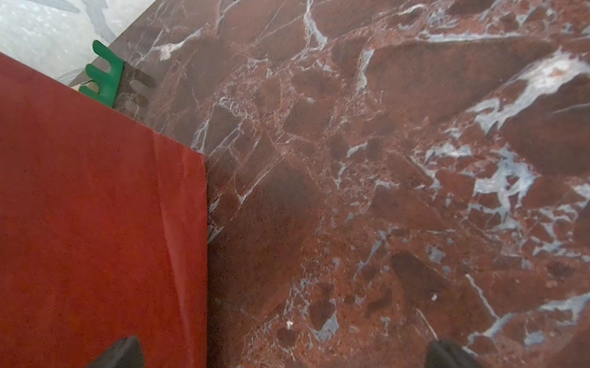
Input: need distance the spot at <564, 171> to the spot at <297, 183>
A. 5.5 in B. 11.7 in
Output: A.
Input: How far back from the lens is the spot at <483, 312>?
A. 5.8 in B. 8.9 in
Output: A.
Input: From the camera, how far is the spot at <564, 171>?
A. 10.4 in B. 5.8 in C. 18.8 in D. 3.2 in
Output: B.
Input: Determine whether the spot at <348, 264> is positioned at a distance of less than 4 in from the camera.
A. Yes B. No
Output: B.
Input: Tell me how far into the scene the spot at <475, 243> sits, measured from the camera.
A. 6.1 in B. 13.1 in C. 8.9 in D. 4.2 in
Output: A.
